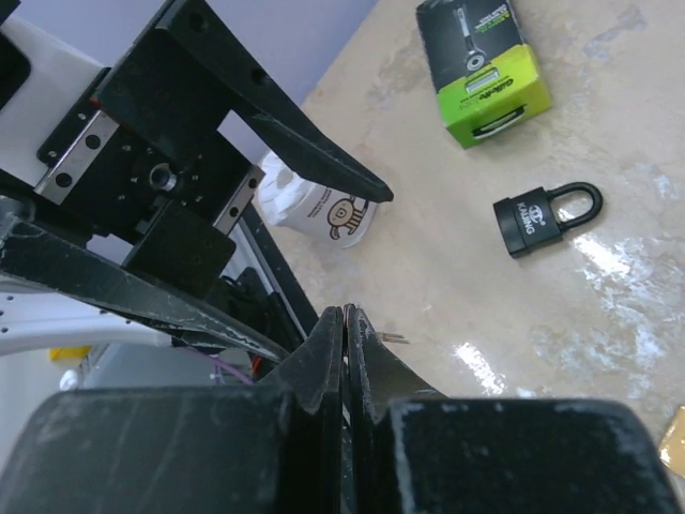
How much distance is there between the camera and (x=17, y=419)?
7.704 ft

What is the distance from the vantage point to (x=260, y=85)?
0.620 ft

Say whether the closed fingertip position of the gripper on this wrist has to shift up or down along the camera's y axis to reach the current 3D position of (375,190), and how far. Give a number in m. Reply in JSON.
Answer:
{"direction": "up", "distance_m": 0.052}

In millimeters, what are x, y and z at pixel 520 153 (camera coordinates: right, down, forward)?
(174, -113, 431)

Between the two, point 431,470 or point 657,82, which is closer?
point 431,470

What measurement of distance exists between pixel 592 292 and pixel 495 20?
289mm

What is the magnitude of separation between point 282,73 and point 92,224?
1.795 feet

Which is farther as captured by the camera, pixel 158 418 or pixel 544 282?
pixel 544 282

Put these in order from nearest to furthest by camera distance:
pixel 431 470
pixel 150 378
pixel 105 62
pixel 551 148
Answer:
pixel 431 470, pixel 551 148, pixel 105 62, pixel 150 378

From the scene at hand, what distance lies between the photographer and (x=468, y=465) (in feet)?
0.10

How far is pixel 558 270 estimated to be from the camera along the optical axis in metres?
0.38

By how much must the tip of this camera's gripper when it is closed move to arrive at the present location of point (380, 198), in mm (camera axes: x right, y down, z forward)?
(15, -49, 51)

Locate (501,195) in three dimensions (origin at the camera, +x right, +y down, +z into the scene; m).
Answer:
(0.155, -0.070, 0.433)

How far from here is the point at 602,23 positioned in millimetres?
411

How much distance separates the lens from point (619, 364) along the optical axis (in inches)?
13.18

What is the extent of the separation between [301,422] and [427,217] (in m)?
0.45

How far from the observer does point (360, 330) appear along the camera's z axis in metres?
0.11

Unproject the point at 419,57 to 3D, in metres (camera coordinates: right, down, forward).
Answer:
(0.090, -0.271, 0.551)

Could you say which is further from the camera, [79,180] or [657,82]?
[657,82]

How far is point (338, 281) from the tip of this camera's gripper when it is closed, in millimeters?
391

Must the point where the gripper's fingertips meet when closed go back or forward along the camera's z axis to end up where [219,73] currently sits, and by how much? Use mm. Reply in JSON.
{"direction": "forward", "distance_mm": 31}

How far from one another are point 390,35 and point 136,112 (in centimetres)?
51.2

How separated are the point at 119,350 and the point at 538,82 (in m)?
0.87

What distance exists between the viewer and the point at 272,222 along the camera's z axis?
474 mm

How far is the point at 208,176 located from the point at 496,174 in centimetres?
32.0

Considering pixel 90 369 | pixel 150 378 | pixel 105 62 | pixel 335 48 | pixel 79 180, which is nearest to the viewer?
pixel 79 180

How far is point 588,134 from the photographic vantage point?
0.39 m
